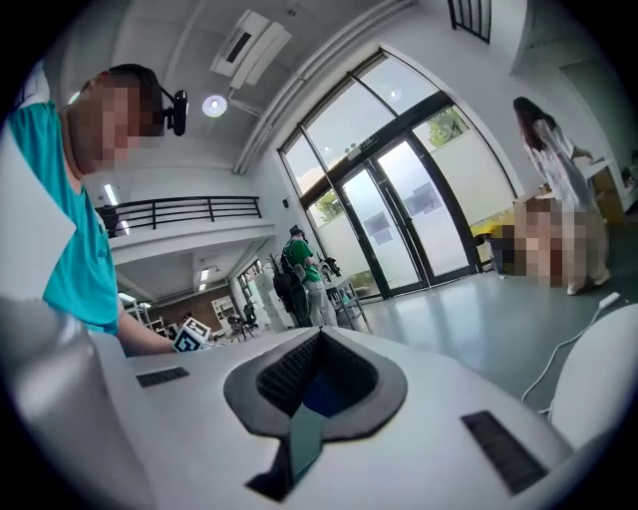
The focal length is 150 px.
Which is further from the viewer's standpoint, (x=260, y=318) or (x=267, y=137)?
(x=260, y=318)

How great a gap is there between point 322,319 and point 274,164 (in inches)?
144.78

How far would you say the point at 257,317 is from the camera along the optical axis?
5326 millimetres

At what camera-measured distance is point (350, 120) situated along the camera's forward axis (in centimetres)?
235.2

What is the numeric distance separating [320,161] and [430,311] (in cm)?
330.4

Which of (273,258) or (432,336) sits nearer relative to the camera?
(432,336)

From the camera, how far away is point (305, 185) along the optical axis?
3.363 meters

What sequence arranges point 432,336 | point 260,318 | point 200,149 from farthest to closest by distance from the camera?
point 260,318, point 200,149, point 432,336

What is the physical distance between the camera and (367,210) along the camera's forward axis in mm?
2593

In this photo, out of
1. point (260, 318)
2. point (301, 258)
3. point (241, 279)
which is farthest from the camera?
point (241, 279)

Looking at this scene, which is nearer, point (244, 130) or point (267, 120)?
point (267, 120)

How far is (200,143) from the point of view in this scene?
121.15 inches

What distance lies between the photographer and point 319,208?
3248 mm

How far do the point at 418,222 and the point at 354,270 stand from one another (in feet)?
4.877

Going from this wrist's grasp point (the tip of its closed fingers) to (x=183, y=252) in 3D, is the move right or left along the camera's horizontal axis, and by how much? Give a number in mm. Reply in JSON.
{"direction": "left", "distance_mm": 2748}

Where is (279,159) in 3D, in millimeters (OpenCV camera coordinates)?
(-1115, -2452, 3500)

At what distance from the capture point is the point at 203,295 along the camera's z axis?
6.013 metres

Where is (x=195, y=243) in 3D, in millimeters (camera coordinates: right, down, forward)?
(-2508, -198, 2482)

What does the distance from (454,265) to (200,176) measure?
5761 millimetres

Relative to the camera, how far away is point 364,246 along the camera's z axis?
2719 mm

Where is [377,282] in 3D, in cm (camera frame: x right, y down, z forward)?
(102.0, 53.7, 268.0)

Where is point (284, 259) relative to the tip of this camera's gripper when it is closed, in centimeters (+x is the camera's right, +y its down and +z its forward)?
(-49.8, 2.7, 187.8)

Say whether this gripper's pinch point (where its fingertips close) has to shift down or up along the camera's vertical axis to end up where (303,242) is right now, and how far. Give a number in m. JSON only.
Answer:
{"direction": "up", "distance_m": 0.198}

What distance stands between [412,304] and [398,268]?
0.682 m

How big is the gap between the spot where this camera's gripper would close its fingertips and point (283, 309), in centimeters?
377.0

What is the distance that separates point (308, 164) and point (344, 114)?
1.348 m

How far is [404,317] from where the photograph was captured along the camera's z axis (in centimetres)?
176.3
